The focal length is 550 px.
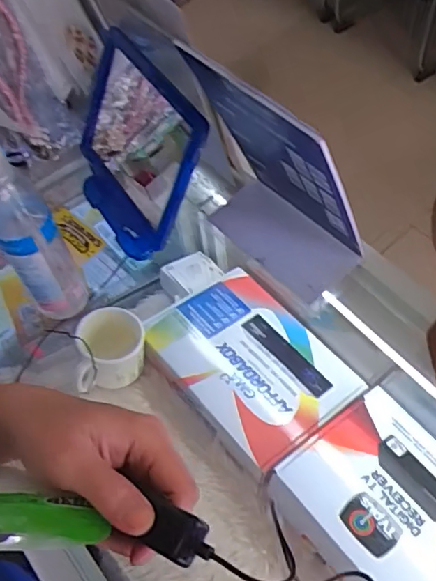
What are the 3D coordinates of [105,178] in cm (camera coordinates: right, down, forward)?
(-11.8, -11.8, 60.5)

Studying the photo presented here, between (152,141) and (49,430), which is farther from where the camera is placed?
(152,141)

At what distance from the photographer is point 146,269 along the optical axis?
0.86 meters

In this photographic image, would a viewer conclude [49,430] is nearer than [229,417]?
Yes

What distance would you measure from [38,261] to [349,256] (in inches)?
11.05

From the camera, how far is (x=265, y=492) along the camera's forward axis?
2.143ft

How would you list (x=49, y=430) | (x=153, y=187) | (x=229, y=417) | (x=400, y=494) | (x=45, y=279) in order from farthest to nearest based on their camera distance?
(x=153, y=187)
(x=229, y=417)
(x=400, y=494)
(x=45, y=279)
(x=49, y=430)

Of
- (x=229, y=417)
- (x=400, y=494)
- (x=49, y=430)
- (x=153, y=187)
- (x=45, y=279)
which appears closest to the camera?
(x=49, y=430)

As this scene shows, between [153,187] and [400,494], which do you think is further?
[153,187]

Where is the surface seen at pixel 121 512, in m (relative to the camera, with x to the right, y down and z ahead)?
(-0.049, 0.112, 0.276)

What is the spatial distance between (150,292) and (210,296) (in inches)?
4.51

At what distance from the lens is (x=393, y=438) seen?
625mm

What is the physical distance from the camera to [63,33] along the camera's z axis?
1.930 ft

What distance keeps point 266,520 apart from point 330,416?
0.476 feet

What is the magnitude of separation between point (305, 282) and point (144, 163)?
1.086 feet

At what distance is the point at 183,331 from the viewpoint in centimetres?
73.5

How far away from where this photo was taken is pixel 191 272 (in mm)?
835

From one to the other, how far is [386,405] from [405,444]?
0.05m

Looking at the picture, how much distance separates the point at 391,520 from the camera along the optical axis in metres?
0.57

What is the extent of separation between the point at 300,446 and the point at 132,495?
0.39 m

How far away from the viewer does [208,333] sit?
75.7 cm

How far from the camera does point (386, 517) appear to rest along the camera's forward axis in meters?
0.57

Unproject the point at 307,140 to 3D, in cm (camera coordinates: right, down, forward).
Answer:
(6.1, -10.1, 38.0)
